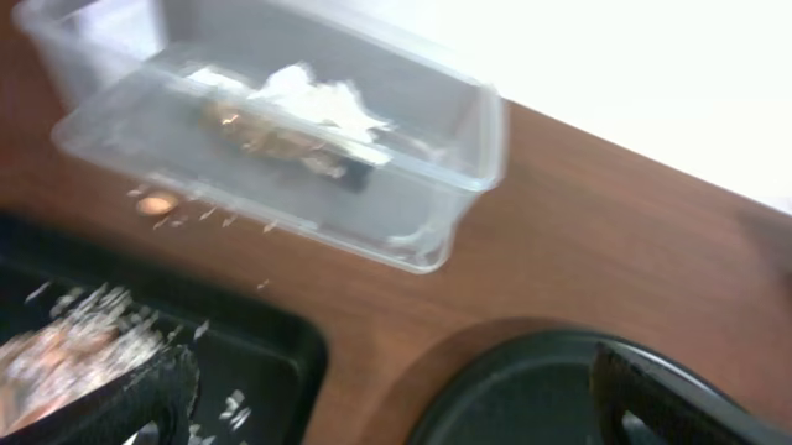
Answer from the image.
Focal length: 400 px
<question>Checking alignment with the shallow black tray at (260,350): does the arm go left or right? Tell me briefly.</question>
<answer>Left.</answer>
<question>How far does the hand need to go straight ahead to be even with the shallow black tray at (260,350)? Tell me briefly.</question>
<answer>12.1 centimetres forward.</answer>
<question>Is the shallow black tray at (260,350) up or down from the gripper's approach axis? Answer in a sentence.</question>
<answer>It's down in the gripper's frame.</answer>
